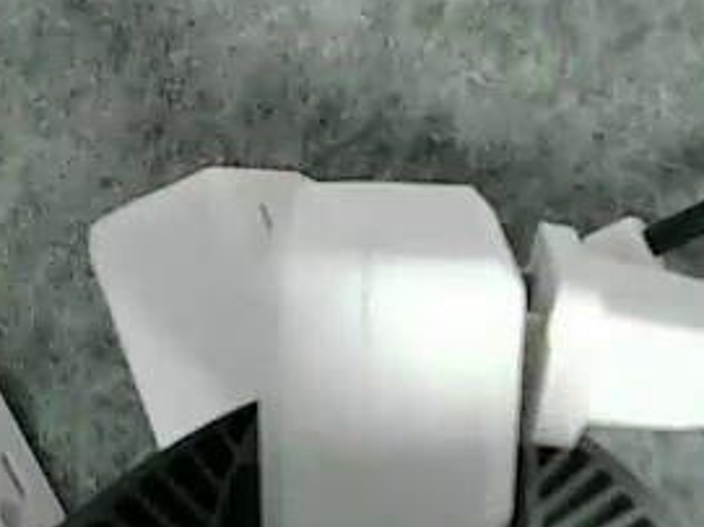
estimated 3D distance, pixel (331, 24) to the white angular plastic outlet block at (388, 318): 6.3 centimeters
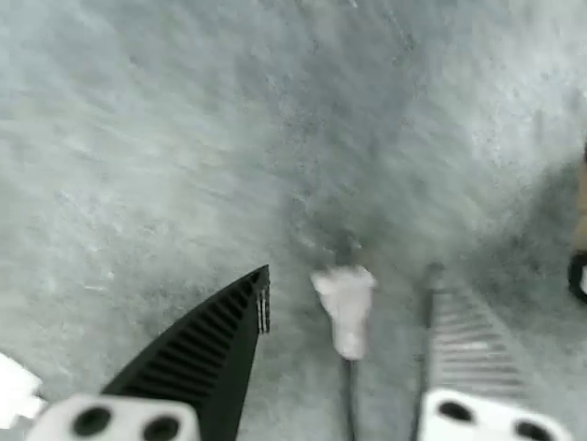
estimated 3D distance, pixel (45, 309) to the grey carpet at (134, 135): 10.8 centimeters
